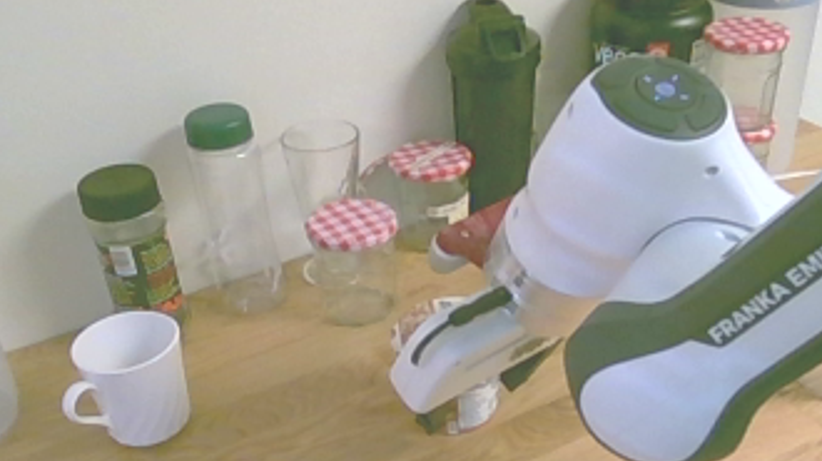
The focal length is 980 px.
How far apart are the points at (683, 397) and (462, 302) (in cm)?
19.8
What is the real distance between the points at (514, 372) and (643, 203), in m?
0.297
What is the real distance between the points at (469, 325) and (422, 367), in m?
0.041
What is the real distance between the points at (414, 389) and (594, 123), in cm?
21.6
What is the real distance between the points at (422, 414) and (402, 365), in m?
0.121
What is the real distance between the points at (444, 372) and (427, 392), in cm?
2.4
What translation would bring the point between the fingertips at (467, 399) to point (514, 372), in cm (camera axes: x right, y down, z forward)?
3.8, -2.2, 0.5
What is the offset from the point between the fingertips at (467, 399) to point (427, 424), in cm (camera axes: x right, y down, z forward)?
-3.2, 1.8, -3.4
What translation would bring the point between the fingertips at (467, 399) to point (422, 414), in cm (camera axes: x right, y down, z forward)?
-3.5, 1.0, -3.7
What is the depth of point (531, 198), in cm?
55.8
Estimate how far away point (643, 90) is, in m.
0.497
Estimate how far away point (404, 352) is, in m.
0.628
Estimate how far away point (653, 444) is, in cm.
47.9
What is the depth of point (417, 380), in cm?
62.8
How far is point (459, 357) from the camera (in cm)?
60.4
